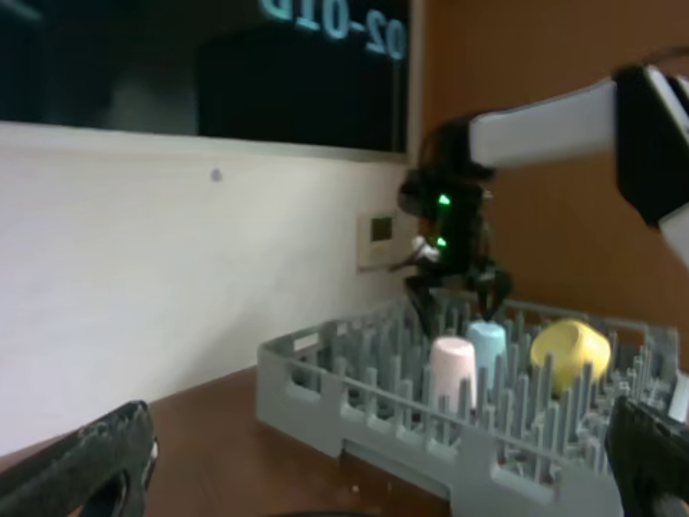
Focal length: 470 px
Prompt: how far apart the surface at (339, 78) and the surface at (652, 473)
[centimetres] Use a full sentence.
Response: Measured point to point, the surface at (339, 78) and the surface at (652, 473) are 95.7 cm apart.

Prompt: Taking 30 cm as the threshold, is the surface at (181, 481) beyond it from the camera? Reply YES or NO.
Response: YES

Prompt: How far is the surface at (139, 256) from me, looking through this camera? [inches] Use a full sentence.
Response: Relative to the camera, the surface at (139, 256) sits at a depth of 26.4 in.

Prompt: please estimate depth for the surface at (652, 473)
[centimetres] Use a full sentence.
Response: The surface at (652, 473) sits 7.6 cm from the camera.

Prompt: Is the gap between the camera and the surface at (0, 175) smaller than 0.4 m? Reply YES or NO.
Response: NO

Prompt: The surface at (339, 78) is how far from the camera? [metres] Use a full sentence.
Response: In camera coordinates, the surface at (339, 78) has a depth of 0.943 m.

